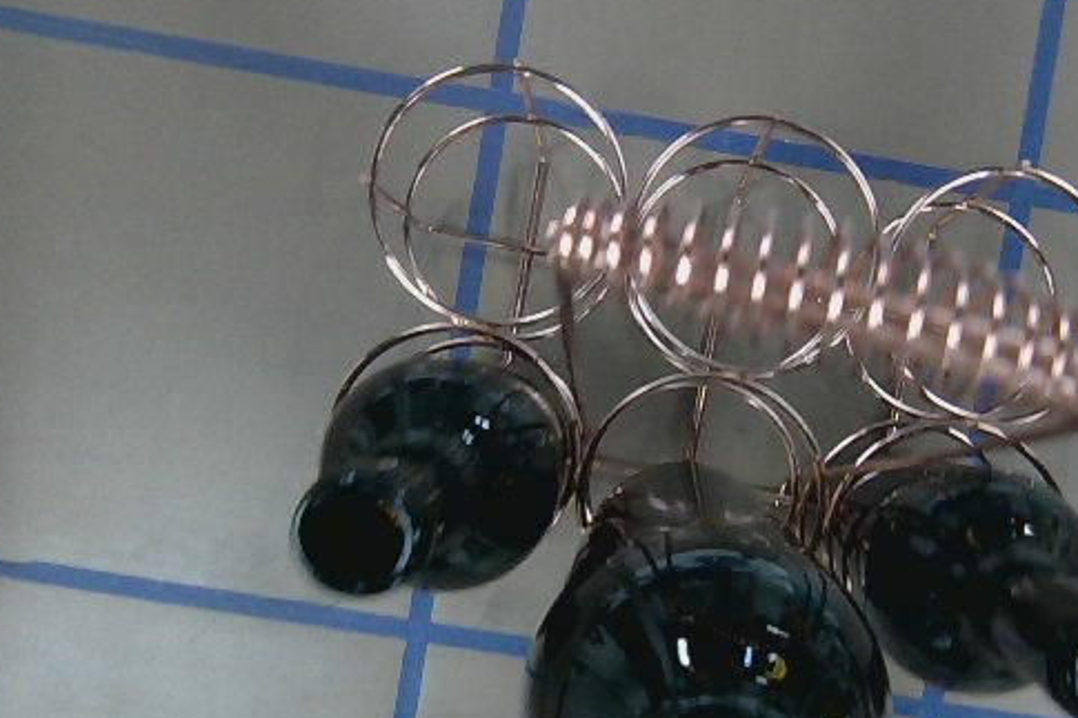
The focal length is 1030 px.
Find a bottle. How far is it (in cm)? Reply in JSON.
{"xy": [383, 523], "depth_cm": 20.8}
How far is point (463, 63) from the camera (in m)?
0.448
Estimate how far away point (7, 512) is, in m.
0.457
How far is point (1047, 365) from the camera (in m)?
0.148
